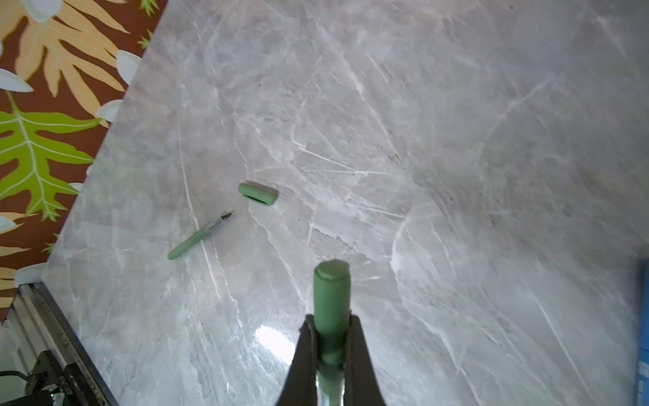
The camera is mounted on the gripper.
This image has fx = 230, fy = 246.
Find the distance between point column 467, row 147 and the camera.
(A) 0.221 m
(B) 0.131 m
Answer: A
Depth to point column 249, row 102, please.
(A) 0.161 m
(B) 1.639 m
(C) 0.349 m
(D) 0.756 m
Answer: C
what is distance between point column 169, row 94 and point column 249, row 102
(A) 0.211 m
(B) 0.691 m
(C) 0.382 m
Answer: A
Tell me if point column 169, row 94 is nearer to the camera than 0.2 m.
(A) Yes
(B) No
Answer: B
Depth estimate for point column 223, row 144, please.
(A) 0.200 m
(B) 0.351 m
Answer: B
